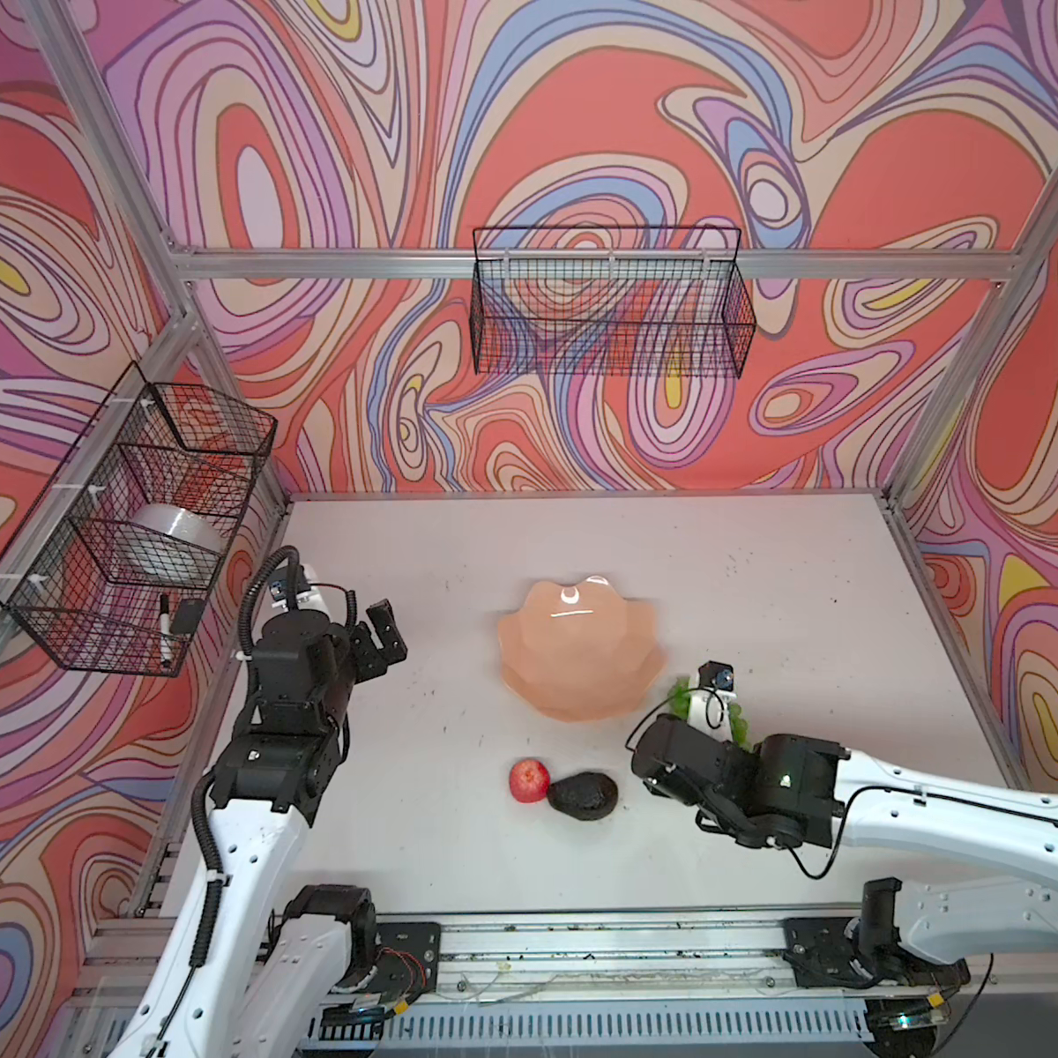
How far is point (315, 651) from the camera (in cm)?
55.6
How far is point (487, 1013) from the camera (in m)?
0.717
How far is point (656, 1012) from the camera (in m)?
0.718
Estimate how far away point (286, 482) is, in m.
1.234
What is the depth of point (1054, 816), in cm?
44.3
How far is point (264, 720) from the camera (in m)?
0.559
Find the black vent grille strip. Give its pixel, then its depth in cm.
(611, 1024), 71.0 cm
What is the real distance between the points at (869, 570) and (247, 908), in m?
1.044
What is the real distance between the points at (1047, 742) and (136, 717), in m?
1.241
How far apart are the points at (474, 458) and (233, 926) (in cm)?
88.8
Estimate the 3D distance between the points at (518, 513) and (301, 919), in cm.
79.4
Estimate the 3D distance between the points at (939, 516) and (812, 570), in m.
0.258
